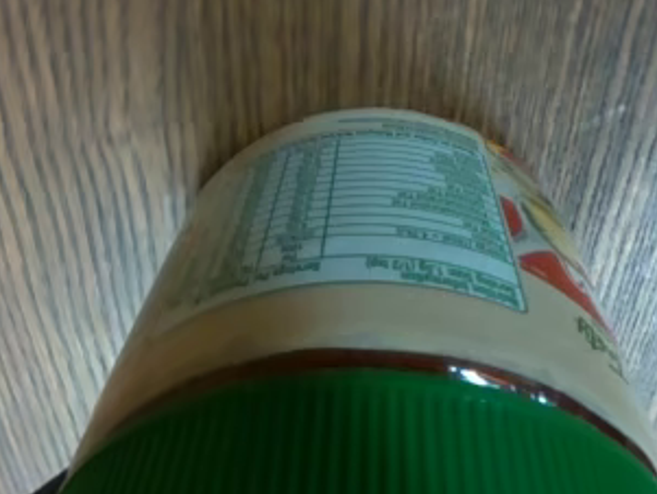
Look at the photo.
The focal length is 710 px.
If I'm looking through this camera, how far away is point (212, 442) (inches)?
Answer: Around 2.4in
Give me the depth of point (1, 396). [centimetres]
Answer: Around 15.5cm
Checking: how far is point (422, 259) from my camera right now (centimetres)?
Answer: Around 7.7cm
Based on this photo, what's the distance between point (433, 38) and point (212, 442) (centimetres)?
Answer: Around 7.0cm
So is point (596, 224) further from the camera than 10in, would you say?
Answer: No
